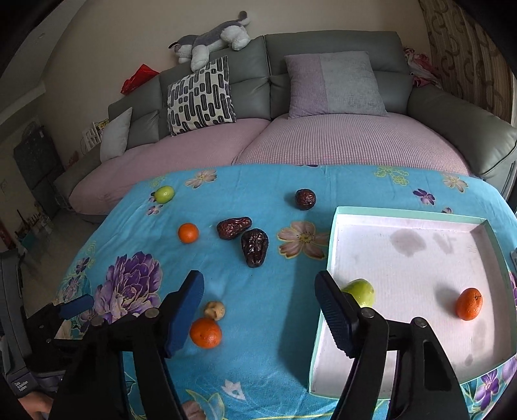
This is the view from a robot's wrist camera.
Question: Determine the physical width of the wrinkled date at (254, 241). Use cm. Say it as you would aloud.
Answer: Three centimetres

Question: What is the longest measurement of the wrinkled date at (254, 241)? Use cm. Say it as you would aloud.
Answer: Five centimetres

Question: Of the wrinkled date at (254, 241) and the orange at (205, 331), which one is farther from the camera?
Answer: The wrinkled date

